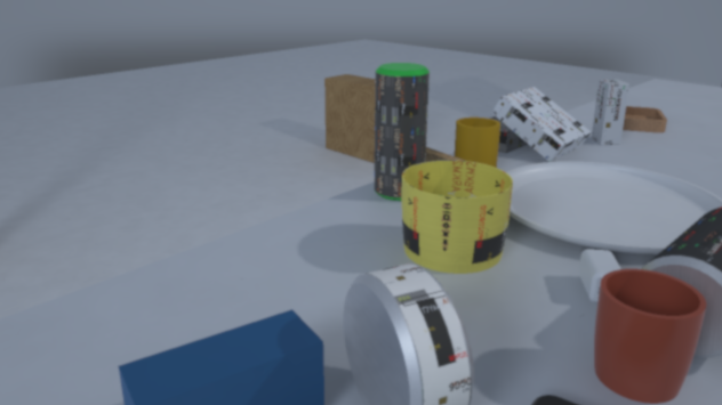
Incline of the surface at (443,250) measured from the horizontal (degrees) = 85
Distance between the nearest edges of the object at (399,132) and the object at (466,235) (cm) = 7
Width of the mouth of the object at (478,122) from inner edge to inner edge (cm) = 4
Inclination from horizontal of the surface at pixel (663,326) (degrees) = 90
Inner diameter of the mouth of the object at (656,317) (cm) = 5
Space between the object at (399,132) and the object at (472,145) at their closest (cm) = 7
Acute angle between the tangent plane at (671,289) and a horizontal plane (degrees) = 90
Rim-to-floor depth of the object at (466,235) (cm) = 6
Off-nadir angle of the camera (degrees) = 67
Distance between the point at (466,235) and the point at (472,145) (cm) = 23
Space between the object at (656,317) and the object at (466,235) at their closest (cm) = 11
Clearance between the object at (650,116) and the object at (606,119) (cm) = 5
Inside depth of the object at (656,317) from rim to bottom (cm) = 6
